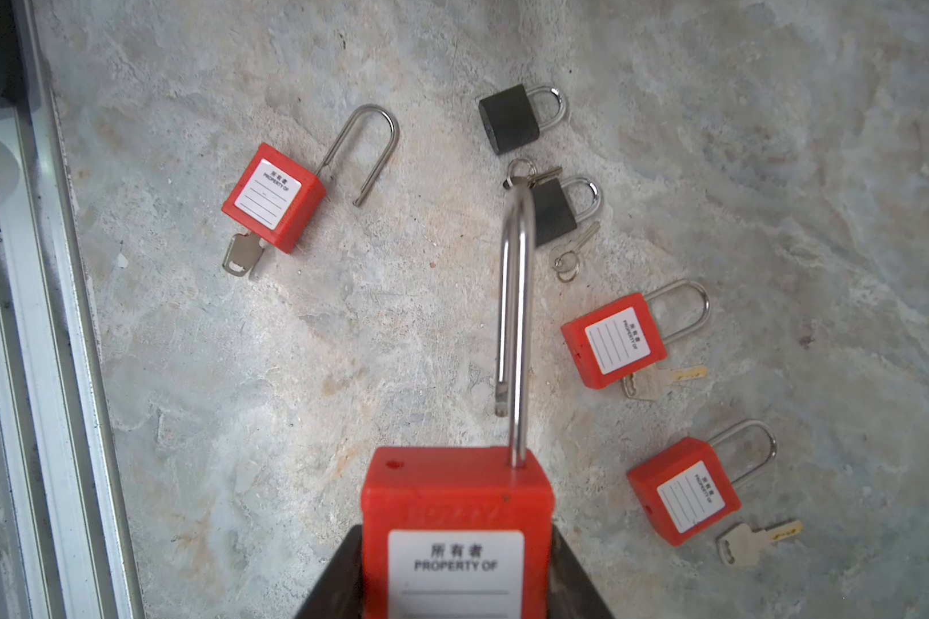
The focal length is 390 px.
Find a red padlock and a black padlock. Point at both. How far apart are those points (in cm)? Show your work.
Red padlock: at (681, 484), depth ≈ 21.8 cm
Black padlock: at (506, 111), depth ≈ 23.3 cm
Gap in the image plane ≈ 22.7 cm
Depth gap = 23.3 - 21.8 = 1.5 cm
Total distance = √(gap in the image plane² + depth gap²) = √(22.7² + 1.5²) = 22.7 cm
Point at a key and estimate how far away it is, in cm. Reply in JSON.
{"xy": [743, 541], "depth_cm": 23.5}
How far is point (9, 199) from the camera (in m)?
0.241
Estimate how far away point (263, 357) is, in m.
0.239
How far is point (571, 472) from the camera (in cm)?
23.8
